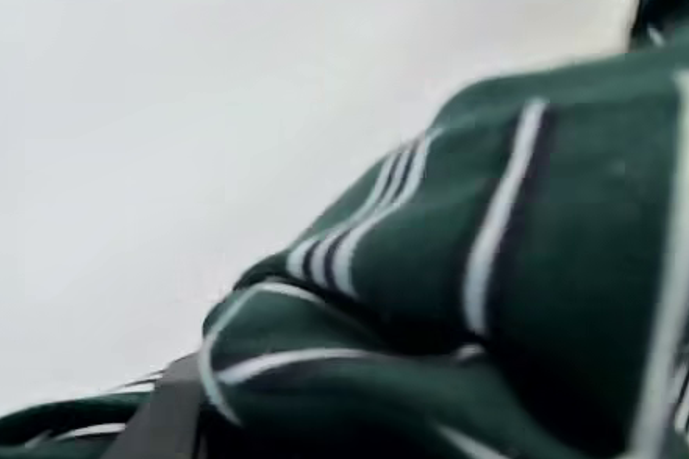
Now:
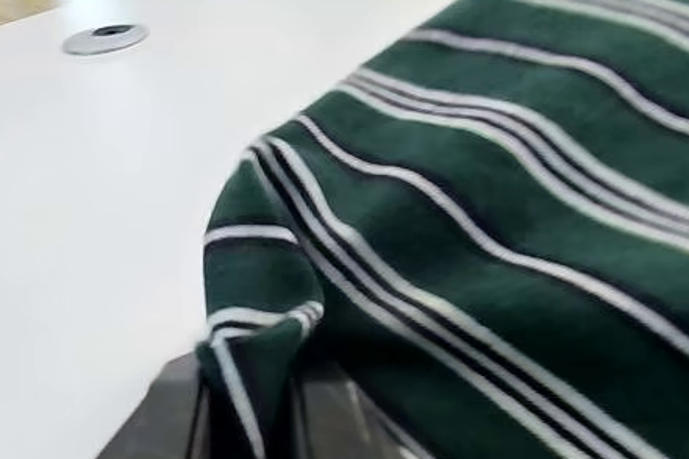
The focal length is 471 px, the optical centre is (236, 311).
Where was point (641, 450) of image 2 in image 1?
out of view
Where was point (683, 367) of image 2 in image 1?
out of view
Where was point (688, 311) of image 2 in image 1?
out of view
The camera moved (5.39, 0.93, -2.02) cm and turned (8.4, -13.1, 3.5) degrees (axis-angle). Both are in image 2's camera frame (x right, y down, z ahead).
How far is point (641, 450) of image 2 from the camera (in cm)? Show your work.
Same point in image 1: out of view, so can't triangulate
Estimated depth ≈ 7.0 cm
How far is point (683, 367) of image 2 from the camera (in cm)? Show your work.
Same point in image 1: out of view, so can't triangulate
Estimated depth ≈ 7.3 cm
